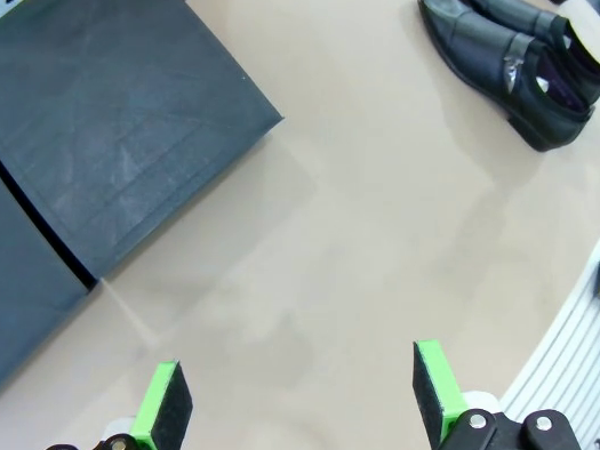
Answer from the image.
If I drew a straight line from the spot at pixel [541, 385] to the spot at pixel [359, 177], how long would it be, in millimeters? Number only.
480
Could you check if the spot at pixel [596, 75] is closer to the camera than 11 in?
no
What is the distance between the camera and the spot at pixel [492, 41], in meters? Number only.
0.441
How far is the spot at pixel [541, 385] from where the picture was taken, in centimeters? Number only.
57.1
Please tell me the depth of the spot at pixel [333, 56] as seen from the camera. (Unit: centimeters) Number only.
46.2
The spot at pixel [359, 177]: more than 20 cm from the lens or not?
yes
